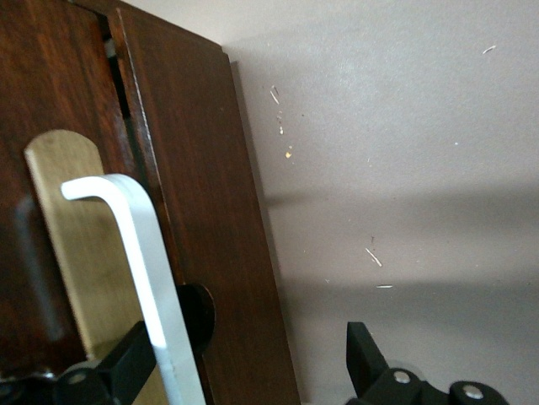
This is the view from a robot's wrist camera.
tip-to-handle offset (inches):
1.7 to the left, 2.7 up, 1.5 back
